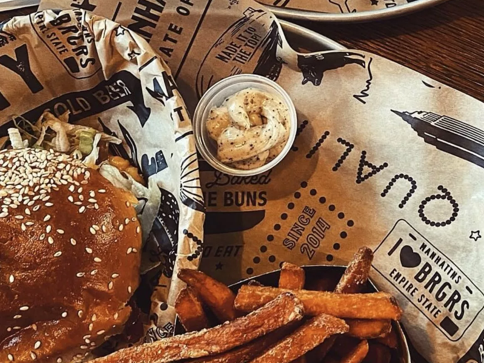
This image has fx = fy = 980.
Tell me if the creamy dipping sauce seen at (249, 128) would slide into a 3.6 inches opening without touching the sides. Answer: yes
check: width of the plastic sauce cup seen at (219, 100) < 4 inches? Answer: yes
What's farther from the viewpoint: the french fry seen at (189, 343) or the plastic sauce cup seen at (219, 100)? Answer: plastic sauce cup
